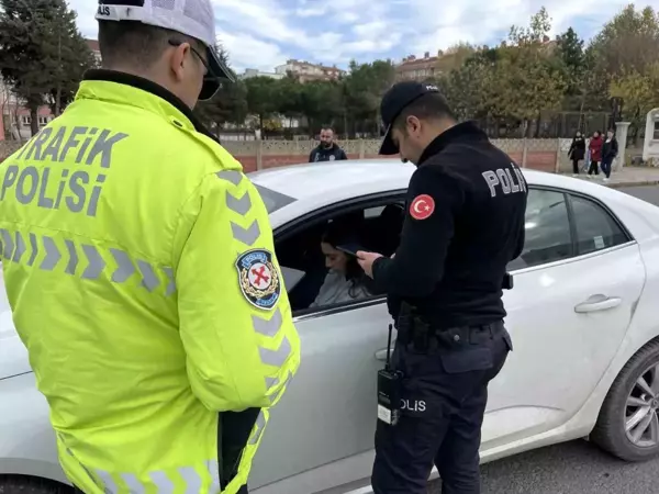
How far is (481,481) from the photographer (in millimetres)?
2770

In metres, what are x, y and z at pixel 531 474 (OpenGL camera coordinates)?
(0.96, -1.09, -2.84)

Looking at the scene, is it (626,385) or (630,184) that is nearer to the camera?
(626,385)

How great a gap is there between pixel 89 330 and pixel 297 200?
120 cm

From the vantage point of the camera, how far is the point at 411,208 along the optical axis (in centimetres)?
174

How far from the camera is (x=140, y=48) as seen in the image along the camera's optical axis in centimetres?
112

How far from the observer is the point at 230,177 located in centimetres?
105

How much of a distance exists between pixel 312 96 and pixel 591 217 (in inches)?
1626

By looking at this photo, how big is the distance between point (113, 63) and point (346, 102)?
42952 mm

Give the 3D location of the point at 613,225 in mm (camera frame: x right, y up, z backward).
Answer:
(1323, 100, -2777)

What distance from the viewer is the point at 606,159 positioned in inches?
759

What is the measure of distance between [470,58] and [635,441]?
45305mm

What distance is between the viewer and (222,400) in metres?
1.06

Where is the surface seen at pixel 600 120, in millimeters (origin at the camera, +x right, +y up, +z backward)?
(18294, 8572, -40281)

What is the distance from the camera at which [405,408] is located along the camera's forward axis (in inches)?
75.2

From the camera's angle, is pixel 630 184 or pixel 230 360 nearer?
pixel 230 360

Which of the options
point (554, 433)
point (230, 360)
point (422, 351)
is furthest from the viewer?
point (554, 433)

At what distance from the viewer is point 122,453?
1.14 metres

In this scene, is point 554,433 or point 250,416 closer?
point 250,416

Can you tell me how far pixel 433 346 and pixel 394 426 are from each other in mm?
299

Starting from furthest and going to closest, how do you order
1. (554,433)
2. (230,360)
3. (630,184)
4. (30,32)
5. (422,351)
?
(30,32) → (630,184) → (554,433) → (422,351) → (230,360)

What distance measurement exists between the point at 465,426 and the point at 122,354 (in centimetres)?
130

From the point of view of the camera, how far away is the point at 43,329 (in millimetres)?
1139
